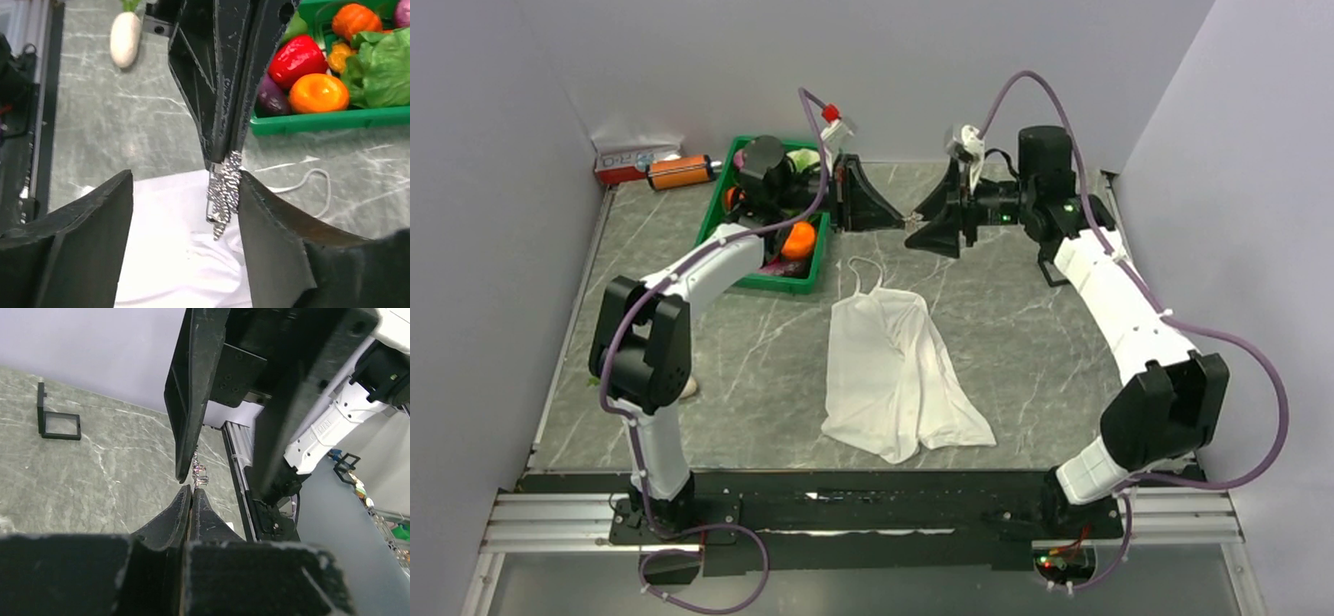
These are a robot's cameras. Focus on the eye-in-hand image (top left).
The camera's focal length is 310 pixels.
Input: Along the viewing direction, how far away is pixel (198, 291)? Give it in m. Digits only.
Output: 0.38
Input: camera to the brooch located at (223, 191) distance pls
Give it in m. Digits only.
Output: 0.14
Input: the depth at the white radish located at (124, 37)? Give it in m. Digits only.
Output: 0.56
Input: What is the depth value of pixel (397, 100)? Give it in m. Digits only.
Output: 0.43
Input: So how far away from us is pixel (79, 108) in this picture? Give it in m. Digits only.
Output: 0.56
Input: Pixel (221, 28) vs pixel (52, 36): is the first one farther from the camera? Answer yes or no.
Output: No.
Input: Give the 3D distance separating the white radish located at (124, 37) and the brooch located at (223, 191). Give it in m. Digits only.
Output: 0.50
